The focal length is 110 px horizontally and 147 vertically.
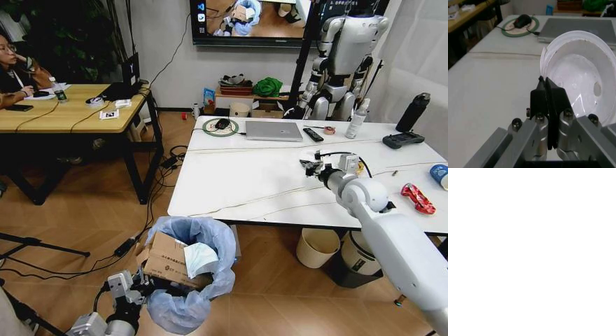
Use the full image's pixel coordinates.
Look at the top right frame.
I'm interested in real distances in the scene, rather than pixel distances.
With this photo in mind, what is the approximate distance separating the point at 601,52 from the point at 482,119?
0.291m

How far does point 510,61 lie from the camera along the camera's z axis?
1.466 ft

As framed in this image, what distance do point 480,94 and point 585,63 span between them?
0.313 metres

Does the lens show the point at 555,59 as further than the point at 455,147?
No

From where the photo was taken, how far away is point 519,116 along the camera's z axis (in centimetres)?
29.5

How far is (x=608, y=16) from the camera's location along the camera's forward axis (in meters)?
0.672

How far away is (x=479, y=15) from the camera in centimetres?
112.6

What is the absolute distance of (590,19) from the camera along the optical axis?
1.846 ft

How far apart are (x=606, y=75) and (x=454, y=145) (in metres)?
0.332

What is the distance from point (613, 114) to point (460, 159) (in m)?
0.297

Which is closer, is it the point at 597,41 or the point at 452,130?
the point at 597,41

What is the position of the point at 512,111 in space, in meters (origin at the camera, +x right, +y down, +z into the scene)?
(-0.052, 0.055, 0.306)

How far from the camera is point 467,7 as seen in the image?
1.092 m

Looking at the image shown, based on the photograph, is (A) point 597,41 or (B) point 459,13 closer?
(A) point 597,41

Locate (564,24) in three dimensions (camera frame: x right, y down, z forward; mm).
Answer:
(158, -215, 545)

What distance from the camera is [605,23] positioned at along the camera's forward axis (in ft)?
1.677

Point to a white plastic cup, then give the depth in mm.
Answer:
(585, 75), 166 mm

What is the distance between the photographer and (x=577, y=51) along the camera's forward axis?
166 mm
